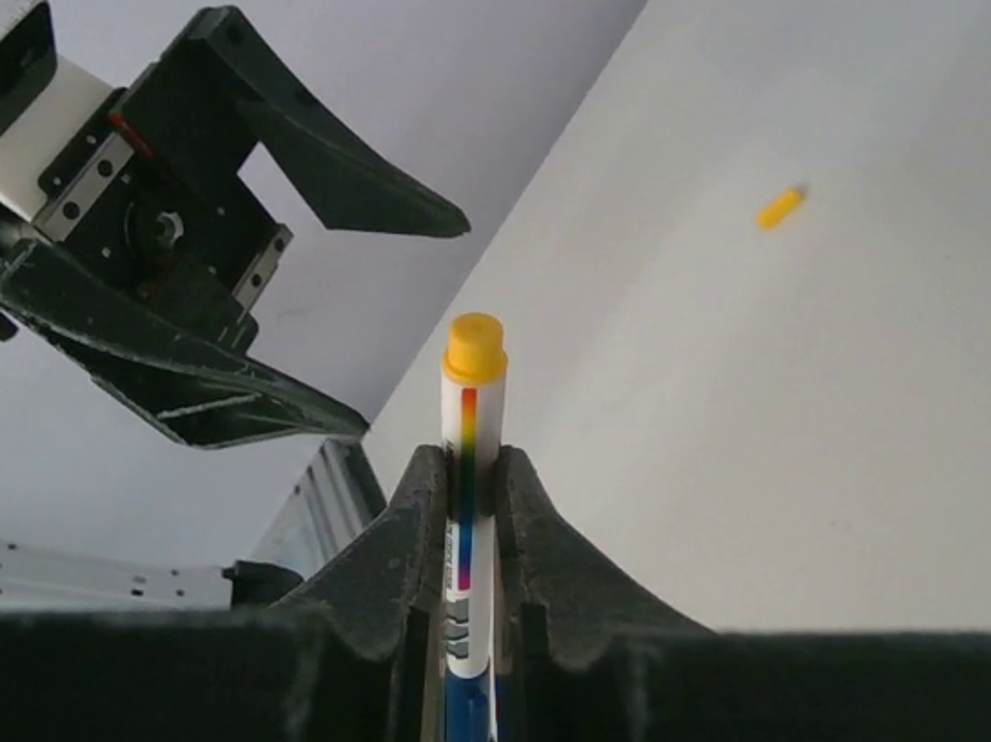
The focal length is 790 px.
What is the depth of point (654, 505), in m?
0.504
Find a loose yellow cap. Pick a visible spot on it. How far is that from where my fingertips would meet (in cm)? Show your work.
Where the fingertips would meet: at (475, 459), depth ≈ 14.9 cm
Loose yellow cap: at (781, 207), depth ≈ 51.8 cm
Forward = object depth - fingertip depth = 51.8 - 14.9 = 36.9 cm
Right of the fingertips ≈ 19.9 cm
Down from the fingertips ≈ -12.5 cm
Total distance = √(forward² + right² + down²) = √(36.9² + 19.9² + (-12.5)²) = 43.7 cm
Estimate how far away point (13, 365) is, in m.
0.757
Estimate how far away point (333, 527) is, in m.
0.823
